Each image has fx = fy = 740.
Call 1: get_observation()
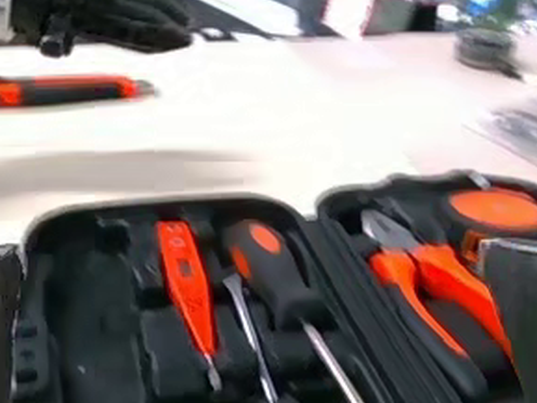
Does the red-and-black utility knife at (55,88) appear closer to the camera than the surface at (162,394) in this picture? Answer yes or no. No
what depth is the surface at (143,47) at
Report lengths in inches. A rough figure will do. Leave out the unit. 18
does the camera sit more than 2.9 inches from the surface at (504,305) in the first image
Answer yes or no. Yes
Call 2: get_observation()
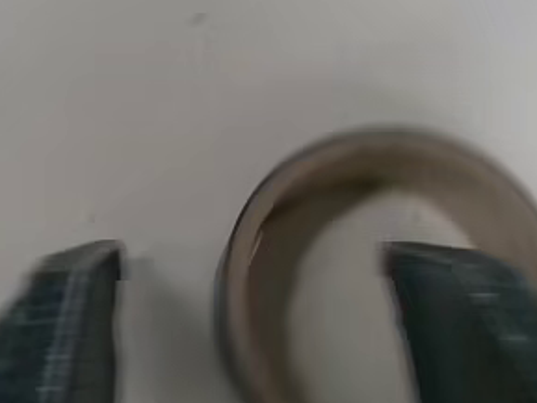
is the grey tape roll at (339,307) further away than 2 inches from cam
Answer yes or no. Yes
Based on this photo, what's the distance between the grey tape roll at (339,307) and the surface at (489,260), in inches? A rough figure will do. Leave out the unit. 1
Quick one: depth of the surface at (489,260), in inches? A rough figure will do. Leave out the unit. 4
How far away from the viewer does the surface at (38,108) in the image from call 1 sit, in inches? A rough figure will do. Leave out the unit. 23
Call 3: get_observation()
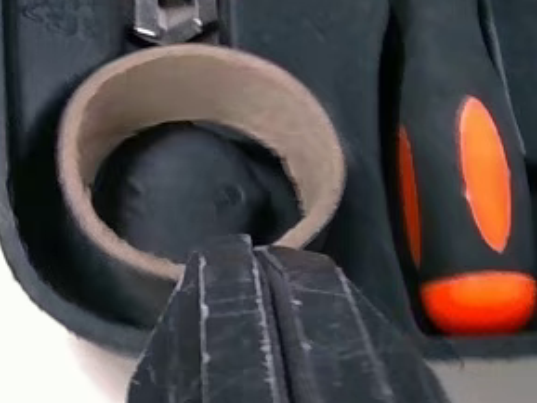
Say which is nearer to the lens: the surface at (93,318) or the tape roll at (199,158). surface at (93,318)
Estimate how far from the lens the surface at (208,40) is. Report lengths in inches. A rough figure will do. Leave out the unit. 6
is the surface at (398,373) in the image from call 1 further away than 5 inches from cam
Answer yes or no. Yes
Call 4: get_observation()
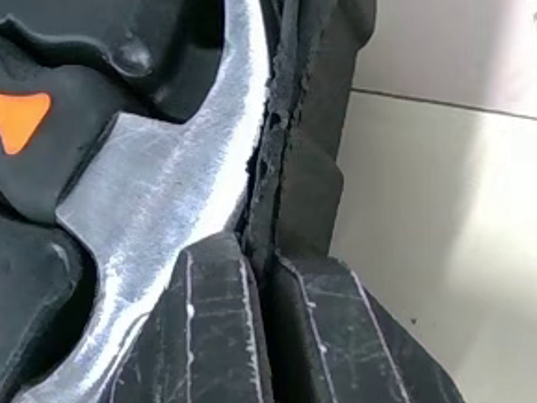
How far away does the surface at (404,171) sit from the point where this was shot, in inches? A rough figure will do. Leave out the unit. 6
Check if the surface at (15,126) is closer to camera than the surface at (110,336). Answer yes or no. No
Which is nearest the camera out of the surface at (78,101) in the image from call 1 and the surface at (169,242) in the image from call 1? surface at (169,242) in the image from call 1
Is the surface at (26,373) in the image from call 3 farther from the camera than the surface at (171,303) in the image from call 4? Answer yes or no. Yes
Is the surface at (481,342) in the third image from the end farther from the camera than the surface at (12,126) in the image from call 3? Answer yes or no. No
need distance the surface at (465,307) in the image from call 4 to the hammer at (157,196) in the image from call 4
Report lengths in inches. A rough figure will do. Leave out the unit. 2
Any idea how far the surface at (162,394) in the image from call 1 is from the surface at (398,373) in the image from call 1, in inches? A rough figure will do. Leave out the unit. 3
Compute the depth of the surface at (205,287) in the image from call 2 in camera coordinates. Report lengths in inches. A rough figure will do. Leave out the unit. 4
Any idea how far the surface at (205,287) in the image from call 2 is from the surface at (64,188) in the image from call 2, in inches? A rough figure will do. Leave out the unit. 1
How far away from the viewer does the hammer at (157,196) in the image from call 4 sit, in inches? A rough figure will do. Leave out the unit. 5
